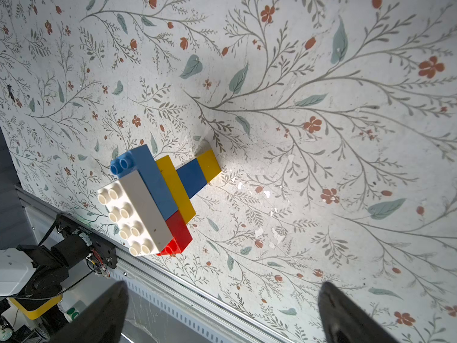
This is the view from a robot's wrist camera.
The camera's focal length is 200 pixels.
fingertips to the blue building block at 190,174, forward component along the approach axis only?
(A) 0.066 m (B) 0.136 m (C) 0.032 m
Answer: (B)
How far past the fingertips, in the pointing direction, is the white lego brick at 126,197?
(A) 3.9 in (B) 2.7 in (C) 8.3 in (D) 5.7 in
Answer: (B)
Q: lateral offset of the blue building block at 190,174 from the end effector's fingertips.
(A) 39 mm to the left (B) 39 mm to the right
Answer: (A)
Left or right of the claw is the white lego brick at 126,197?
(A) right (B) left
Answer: (B)
